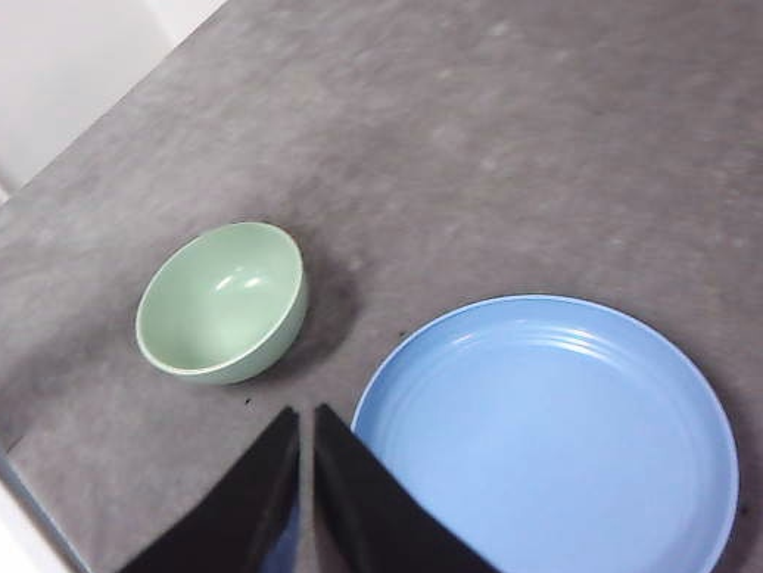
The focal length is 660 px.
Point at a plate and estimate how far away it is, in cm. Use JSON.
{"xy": [548, 426], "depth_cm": 38.6}
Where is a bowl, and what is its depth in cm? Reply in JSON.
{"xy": [221, 311], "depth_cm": 55.4}
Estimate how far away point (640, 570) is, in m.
0.324
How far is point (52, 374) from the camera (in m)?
0.584
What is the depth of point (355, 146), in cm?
62.2
